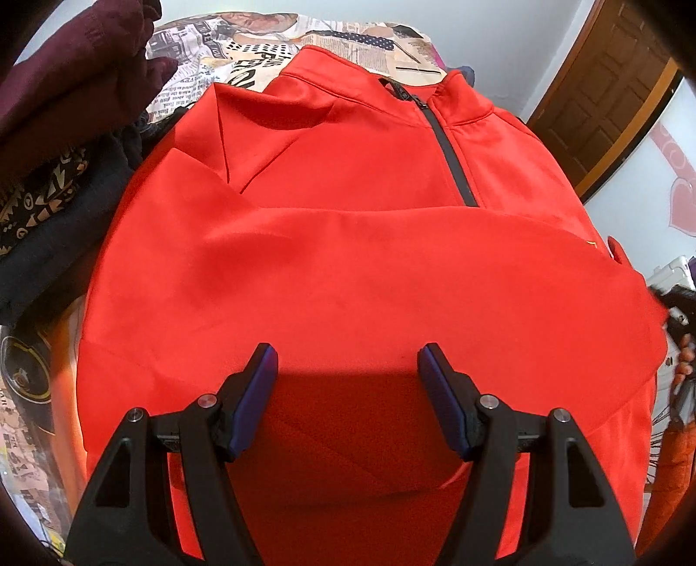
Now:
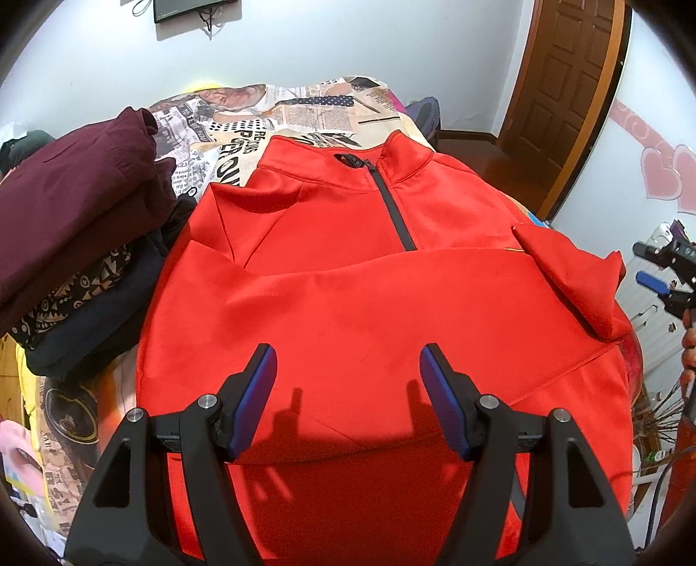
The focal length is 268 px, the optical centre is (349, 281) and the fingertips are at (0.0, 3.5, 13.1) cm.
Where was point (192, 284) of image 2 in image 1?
[160, 207]
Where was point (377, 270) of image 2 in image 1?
[425, 224]
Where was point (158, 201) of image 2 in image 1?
[133, 88]
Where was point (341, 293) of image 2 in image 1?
[372, 246]
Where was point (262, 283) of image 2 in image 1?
[261, 217]
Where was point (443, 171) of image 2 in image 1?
[505, 128]
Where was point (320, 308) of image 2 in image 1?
[343, 263]
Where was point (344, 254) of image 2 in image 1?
[383, 193]
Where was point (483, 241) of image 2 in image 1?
[550, 219]
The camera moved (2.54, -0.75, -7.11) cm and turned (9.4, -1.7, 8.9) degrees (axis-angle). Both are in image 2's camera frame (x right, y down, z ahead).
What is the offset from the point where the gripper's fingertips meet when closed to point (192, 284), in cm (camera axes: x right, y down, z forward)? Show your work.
Same point in image 1: (160, 207)
Lens distortion: too large to triangulate
Estimated depth ≈ 20.1 cm
Right of the camera ≈ -13.5 cm
Down from the camera ≈ 0.3 cm
Offset = (right, down, depth) - fingertips = (-13.5, 0.3, 20.1) - (0.0, 3.5, 13.1) = (-13.5, -3.2, 7.0) cm
Between the fingers? no
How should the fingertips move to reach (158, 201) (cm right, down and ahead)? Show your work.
Same point in image 1: (133, 88)
Lens distortion: too large to triangulate
Estimated depth ≈ 17.3 cm
Right of the camera ≈ -15.8 cm
Down from the camera ≈ -6.6 cm
Offset = (right, down, depth) - fingertips = (-15.8, -6.6, 17.3) - (0.0, 3.5, 13.1) = (-15.8, -10.1, 4.2) cm
Between the fingers? no
